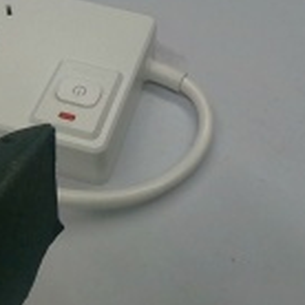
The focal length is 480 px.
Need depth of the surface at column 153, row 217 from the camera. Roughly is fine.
8 inches
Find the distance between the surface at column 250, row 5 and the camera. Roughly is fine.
11 inches
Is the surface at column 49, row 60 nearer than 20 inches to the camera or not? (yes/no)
Yes
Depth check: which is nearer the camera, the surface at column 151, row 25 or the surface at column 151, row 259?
The surface at column 151, row 259
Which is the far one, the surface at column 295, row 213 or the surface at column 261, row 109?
The surface at column 261, row 109
